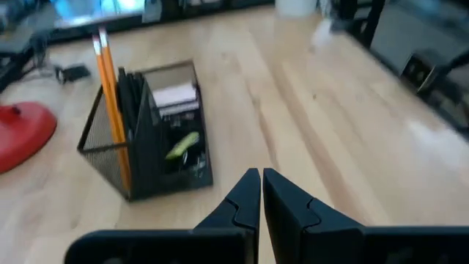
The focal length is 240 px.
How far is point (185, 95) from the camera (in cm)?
37.6
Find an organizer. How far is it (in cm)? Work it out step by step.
Pixel: (162, 176)
Endpoints: (78, 146), (204, 122)
Apparent size = sqrt((204 - 78)^2 + (146 - 122)^2) = 128 px
Physical size ≈ 15.0 cm
Depth = focal length * physical size / apparent size = 240 * 15.0 / 128 = 28.1 cm
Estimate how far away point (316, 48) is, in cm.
46.5
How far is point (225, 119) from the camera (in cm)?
35.7
